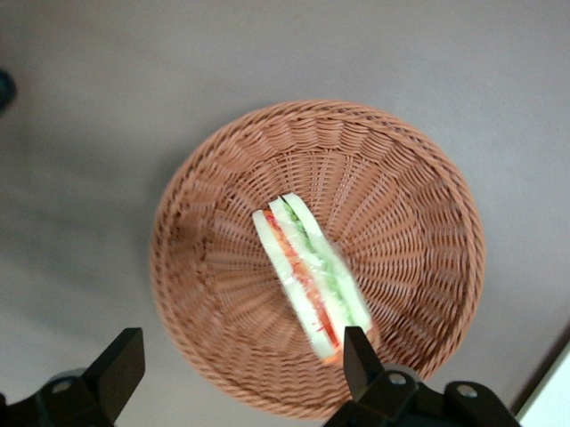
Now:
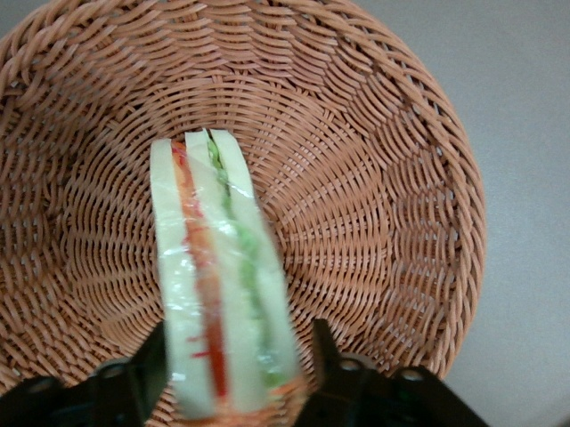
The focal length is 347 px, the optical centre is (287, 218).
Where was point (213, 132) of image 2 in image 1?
[284, 197]
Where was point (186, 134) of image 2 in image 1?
[270, 204]
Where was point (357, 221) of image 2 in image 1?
[391, 215]
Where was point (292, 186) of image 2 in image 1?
[343, 209]
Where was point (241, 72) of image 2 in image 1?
[287, 153]
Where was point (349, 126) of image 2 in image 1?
[365, 160]
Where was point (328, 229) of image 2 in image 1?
[374, 227]
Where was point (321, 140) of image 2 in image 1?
[350, 175]
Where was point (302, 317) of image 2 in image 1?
[378, 288]
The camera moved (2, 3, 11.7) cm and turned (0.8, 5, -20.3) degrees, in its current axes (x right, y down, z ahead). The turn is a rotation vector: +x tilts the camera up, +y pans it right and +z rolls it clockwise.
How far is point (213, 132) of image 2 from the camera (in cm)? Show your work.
Same point in image 1: (284, 197)
Lens distortion: small
Without the rotation = (284, 197) rotated by (-0.8, -5, 20.3) degrees = (261, 197)
Disparity in y = 197 − 132 = 65 px
Pixels from centre = 197 − 218 = -21 px
Depth = (focal length × move down − pixels from centre × move ahead) / disparity = (347 × 3 − (-21) × 11.7) / 65 = (1041 − (-245.7)) / 65 = 1286.7 / 65 = 19.8 cm
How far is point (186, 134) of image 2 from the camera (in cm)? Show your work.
Same point in image 1: (270, 204)
Lens distortion: small
Without the rotation = (270, 204) rotated by (-0.8, -5, 20.3) degrees = (245, 198)
Disparity in y = 198 − 134 = 64 px
Pixels from centre = 198 − 218 = -20 px
Depth = (focal length × move down − pixels from centre × move ahead) / disparity = (347 × 3 − (-20) × 11.7) / 64 = (1041 − (-234)) / 64 = 1275 / 64 = 19.9 cm
